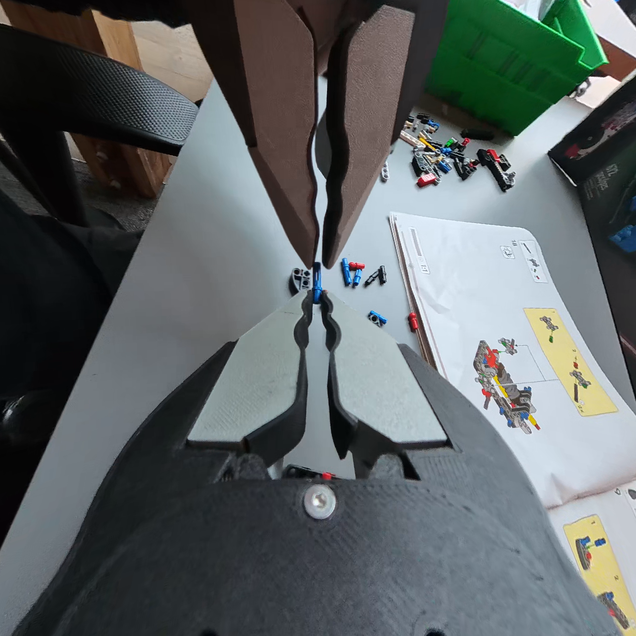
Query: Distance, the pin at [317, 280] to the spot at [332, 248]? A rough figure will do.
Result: 0.02 m
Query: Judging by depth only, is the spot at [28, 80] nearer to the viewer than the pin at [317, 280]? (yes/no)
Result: no
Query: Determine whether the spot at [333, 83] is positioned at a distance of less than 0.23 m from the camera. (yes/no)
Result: yes
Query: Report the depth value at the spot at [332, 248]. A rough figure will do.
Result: 0.14 m
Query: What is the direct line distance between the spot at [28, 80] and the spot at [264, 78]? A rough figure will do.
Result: 0.29 m
